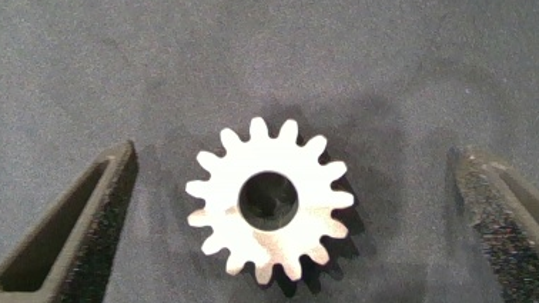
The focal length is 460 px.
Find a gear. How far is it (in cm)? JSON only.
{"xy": [267, 193], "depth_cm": 13.8}
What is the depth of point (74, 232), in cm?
9.0
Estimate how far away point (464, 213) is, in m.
0.14
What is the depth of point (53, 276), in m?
0.08
